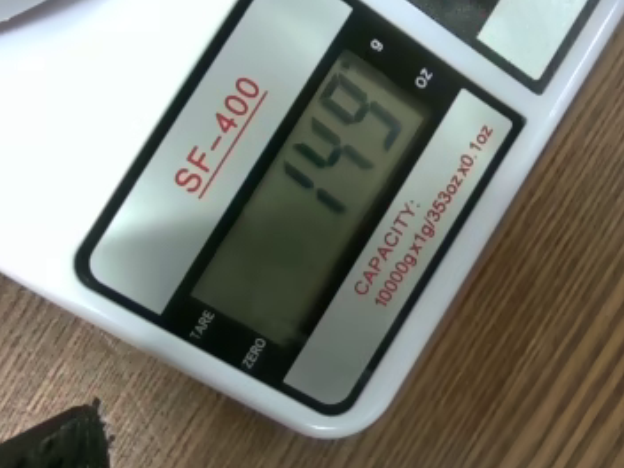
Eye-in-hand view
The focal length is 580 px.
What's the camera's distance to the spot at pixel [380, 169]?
10.5 cm

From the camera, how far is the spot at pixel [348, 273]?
10.6 cm

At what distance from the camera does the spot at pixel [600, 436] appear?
12.3 cm

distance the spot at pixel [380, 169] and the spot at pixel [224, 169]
2.8 cm

